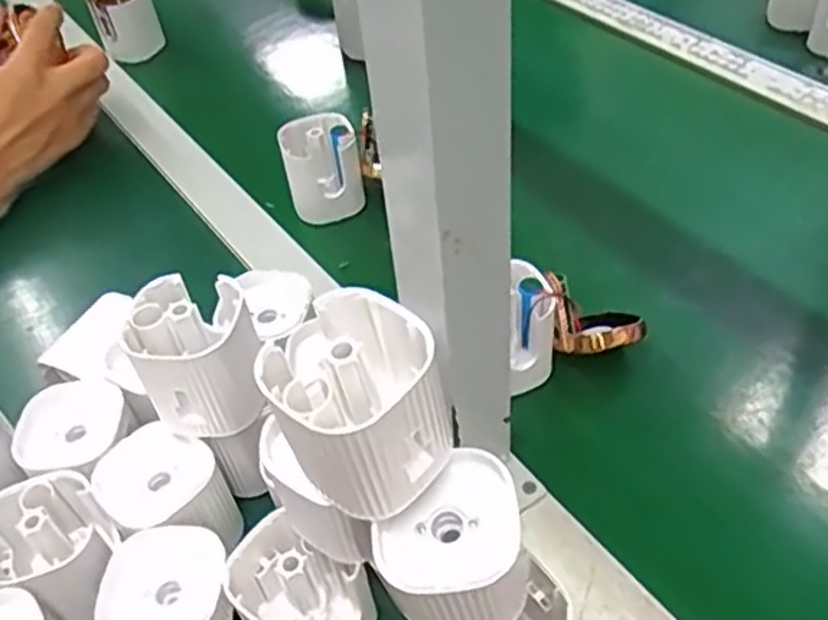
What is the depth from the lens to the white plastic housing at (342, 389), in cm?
29.0
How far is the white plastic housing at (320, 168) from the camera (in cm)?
61.0
